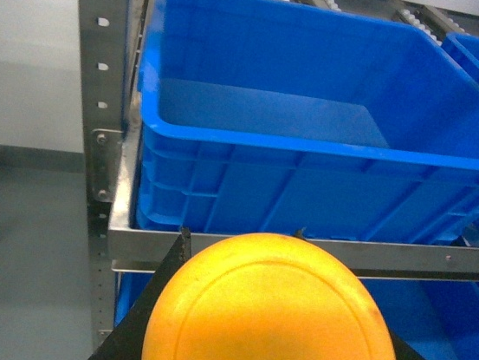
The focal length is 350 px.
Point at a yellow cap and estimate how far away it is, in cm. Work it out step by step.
Position in the image: (258, 301)
Edges: (158, 301), (373, 301)
Size in pixels = 373 - 158 = 215 px
Actual size ≈ 4.0 cm
Distance from the camera = focal length · actual size / size in pixels = 350 · 4.0 / 215 = 6.5 cm
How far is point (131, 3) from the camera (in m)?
0.373
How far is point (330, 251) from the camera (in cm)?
41.4
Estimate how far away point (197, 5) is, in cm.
50.0
